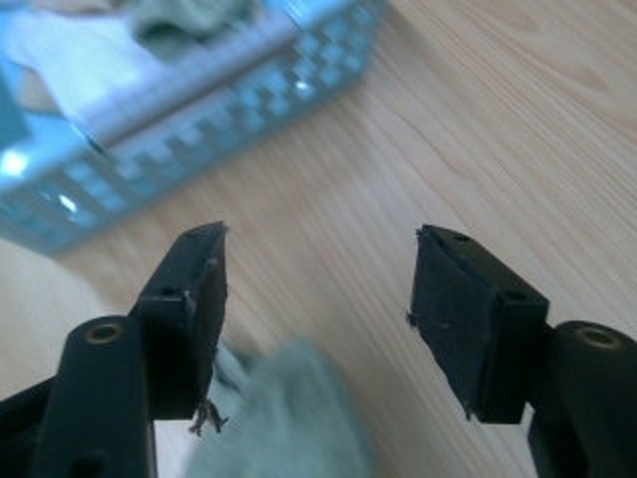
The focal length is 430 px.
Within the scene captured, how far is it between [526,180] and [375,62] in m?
0.101

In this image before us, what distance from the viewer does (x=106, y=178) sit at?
6.71 inches

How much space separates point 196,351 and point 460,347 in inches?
1.94

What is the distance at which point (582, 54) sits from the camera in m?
0.250

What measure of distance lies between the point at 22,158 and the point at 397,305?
15.7 cm

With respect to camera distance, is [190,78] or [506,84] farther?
[506,84]

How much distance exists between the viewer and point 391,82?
0.240 meters

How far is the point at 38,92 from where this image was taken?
0.727 ft

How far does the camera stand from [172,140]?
0.176 meters

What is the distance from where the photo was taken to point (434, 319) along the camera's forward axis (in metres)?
0.097

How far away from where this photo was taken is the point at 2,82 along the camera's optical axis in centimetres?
23.0

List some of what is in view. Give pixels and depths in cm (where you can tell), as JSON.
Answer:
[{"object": "green sock", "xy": [285, 417], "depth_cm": 18.1}, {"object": "basket", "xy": [154, 148]}]

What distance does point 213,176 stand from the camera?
0.218 meters

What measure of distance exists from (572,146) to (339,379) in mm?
166

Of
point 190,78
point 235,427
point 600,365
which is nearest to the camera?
point 600,365

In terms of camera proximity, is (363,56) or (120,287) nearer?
(120,287)

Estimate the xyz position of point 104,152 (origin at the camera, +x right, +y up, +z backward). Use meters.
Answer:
(-0.071, 0.029, -0.137)

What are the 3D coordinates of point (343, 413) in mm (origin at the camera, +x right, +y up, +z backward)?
(10, -73, -183)
